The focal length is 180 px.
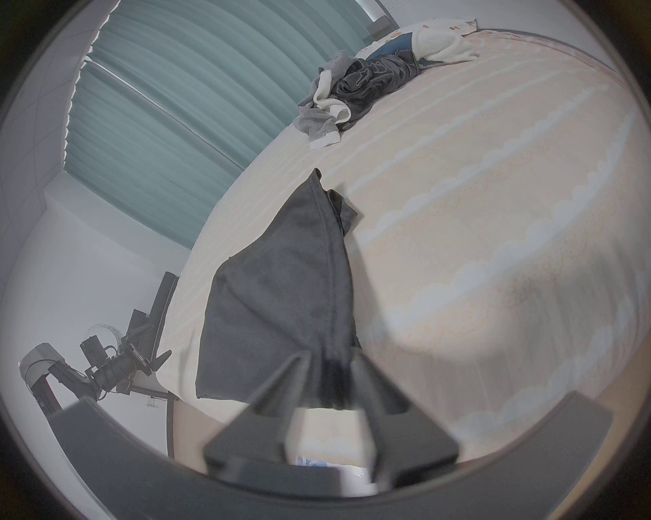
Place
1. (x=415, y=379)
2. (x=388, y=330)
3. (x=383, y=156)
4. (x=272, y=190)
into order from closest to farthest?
(x=415, y=379), (x=388, y=330), (x=383, y=156), (x=272, y=190)

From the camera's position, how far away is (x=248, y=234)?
36.3 cm

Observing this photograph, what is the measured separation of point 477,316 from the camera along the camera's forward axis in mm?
74

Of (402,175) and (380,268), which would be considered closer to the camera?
(380,268)

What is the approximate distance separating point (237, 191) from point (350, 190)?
2.782 ft

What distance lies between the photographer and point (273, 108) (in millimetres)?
1133

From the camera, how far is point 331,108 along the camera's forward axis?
28.1 centimetres

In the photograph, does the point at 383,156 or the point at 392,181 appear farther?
the point at 383,156

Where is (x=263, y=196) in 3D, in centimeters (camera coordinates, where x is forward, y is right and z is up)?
(42.8, -16.0, 16.6)

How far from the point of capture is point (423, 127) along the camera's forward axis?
16.8 centimetres

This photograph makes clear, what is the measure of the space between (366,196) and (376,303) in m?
0.11

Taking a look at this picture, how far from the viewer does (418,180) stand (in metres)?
0.14

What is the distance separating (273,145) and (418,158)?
3.294 feet

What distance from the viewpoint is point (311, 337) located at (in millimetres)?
135

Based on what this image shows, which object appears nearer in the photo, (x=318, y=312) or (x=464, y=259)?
(x=464, y=259)

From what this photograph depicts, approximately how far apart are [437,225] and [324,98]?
357mm

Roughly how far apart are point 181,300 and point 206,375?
0.63 meters

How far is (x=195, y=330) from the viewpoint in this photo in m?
0.35

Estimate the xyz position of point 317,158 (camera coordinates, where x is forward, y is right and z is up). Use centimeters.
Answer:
(31.6, -1.5, 19.9)

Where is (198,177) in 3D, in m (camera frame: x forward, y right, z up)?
(1.490, -1.321, 0.864)

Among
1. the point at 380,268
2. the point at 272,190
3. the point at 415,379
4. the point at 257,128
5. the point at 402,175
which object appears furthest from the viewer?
the point at 257,128

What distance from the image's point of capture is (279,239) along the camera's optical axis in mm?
222

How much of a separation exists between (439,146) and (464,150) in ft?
0.09
